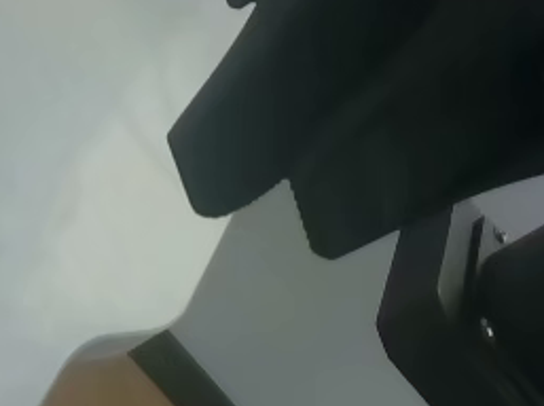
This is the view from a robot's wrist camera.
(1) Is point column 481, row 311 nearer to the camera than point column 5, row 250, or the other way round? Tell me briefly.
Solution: Going with point column 5, row 250.
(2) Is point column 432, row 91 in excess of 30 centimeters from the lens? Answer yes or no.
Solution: No
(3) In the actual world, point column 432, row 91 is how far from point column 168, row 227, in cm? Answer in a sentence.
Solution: It comes to 21.0 centimeters.
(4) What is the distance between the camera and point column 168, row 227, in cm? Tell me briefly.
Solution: Looks like 40.7 centimeters.
